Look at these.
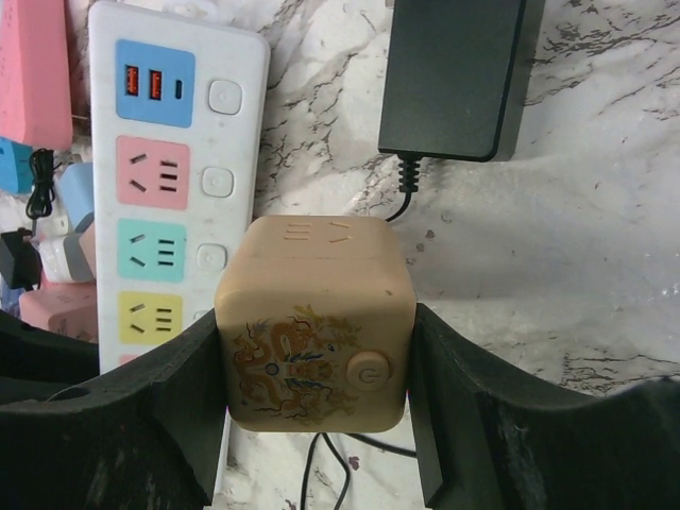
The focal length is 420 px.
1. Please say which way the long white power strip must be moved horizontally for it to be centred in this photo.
right
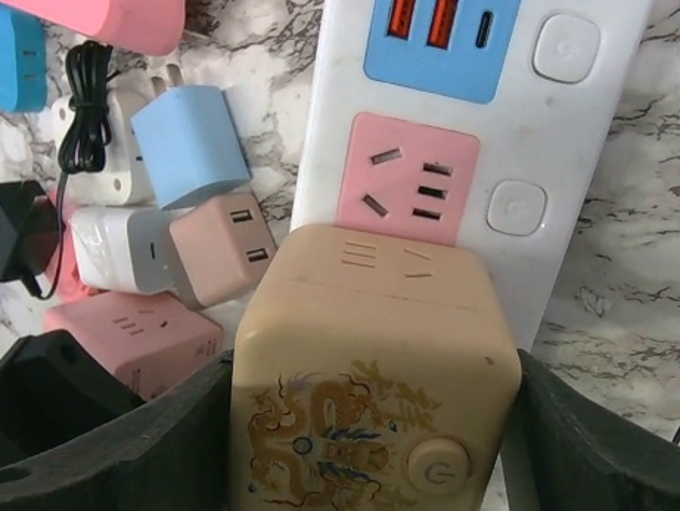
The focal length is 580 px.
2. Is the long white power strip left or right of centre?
right
